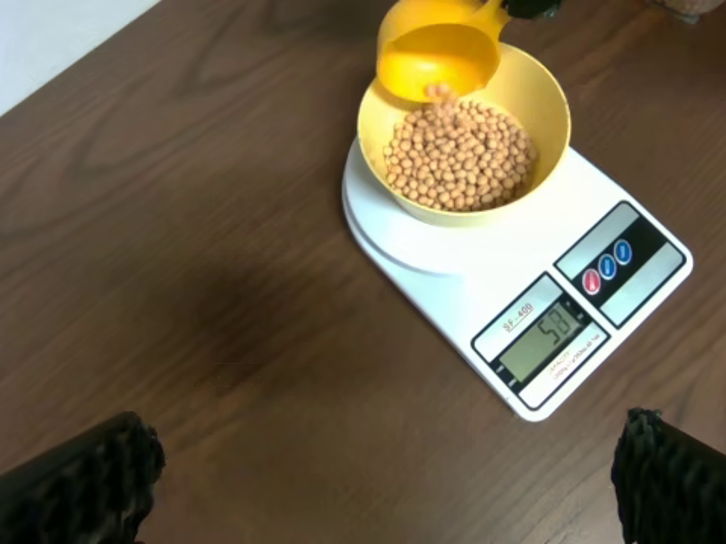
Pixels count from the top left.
Tell me the distance from the viewpoint to the point at column 572, row 416.

28.9 cm or so.

Please determine whether the point at column 248, row 103 is closer to the camera than the point at column 265, row 370. Return a boolean.

False

what is distance of the point at column 580, row 318 to the camera

Close to 29.2 cm.

Find the depth of the point at column 223, row 144.

Somewhere near 39.5 cm.

depth from camera for the point at column 527, row 520

Approximately 27.4 cm.

